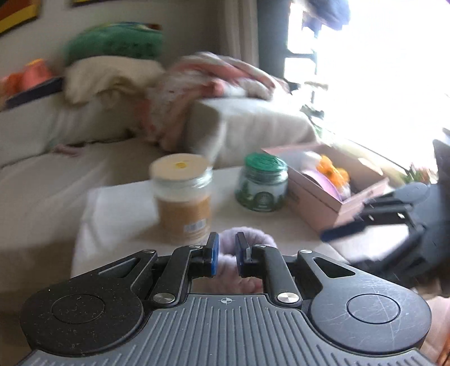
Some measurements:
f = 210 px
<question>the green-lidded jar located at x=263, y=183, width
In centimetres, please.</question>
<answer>7.5 cm</answer>
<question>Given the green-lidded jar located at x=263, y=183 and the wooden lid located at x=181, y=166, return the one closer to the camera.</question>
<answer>the wooden lid</answer>
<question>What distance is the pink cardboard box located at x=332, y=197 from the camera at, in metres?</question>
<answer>0.264 m</answer>
